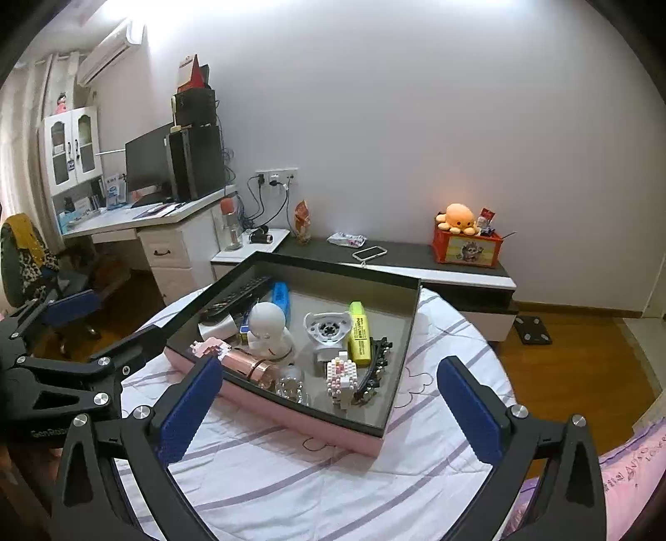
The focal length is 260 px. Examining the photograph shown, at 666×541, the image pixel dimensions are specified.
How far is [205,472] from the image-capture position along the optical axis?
0.573ft

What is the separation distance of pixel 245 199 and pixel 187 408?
1479 mm

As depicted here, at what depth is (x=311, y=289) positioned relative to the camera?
0.41 m

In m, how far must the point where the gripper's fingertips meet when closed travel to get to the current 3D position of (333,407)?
0.14

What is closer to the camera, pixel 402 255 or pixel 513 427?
pixel 513 427

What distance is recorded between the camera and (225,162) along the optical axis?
4.228ft

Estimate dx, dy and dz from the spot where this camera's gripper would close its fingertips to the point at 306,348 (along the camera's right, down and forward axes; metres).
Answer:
(-0.028, 0.044, 0.188)

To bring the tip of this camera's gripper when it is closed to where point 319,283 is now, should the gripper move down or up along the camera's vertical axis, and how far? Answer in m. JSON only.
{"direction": "up", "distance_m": 0.039}

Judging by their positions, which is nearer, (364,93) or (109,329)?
(364,93)

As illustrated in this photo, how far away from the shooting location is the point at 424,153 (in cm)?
108.6

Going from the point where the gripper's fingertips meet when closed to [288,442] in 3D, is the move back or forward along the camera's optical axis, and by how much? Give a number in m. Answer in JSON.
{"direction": "forward", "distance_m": 0.082}

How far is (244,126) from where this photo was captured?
1.16m

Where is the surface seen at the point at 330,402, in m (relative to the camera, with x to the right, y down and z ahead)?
(0.003, 0.123, 0.249)

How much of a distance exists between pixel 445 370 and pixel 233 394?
21.1cm

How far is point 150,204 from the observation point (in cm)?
120.8

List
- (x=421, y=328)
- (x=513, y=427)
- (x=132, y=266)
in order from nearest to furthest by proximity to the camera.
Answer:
(x=513, y=427)
(x=421, y=328)
(x=132, y=266)

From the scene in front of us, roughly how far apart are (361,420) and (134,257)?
2.50 metres

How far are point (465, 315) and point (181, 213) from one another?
1.33m

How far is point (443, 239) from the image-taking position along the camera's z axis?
1.09 meters

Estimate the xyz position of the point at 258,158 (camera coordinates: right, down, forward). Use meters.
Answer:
(-0.381, -0.695, 1.251)

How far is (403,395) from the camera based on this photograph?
0.25 m

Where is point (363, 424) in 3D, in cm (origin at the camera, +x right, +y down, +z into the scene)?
(2.7, 10.7, 17.5)

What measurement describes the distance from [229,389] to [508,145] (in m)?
1.50

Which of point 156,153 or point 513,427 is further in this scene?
point 156,153

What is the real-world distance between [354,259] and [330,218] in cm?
32.4

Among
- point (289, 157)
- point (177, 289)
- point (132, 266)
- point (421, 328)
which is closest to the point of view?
point (421, 328)

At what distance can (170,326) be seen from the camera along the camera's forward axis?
11.11 inches
